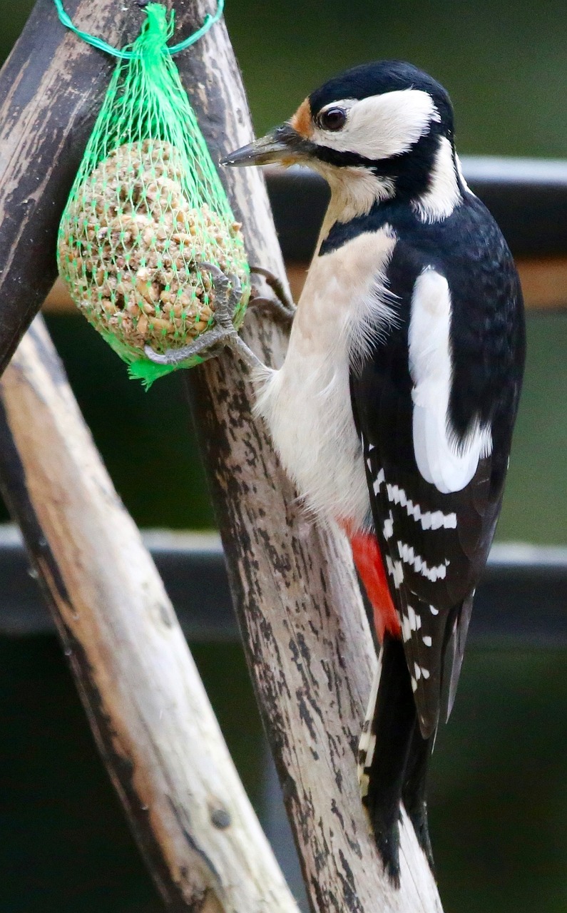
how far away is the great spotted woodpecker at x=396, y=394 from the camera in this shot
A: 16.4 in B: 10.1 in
A
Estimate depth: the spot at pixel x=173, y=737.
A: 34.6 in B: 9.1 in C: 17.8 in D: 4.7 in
C
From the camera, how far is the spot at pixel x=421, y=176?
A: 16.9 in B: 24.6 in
A
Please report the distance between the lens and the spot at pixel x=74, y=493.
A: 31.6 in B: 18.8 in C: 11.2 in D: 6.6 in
B
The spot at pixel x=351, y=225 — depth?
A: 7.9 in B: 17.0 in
B
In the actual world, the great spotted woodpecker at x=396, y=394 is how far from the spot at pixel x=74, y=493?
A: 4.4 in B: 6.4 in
A
